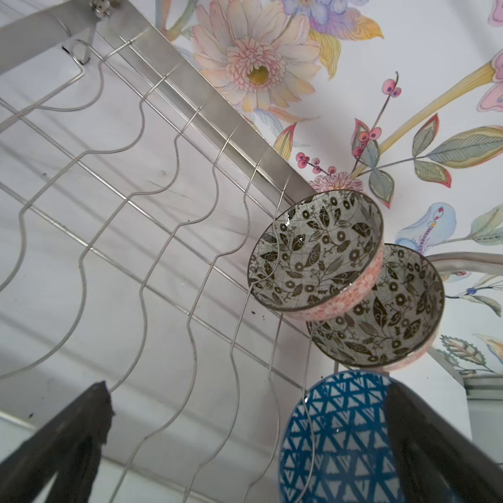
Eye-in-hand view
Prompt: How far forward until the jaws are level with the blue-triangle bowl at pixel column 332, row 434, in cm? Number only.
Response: 6.5

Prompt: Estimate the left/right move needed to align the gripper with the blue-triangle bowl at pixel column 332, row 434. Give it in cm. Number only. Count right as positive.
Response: 6.8

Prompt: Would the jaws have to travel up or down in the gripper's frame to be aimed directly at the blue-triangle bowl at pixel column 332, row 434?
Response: down

